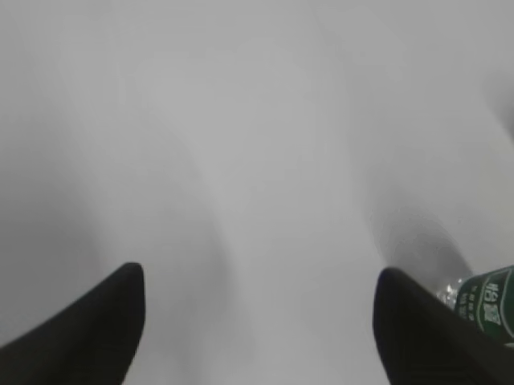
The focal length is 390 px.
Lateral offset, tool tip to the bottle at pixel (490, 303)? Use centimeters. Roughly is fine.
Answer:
Measured left/right from the fingertips, the bottle at pixel (490, 303) sits 13 centimeters right.
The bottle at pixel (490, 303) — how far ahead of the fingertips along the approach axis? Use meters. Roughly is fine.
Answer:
Counting only the direction the gripper points, the bottle at pixel (490, 303) is ahead of the jaw tips by 0.08 meters.
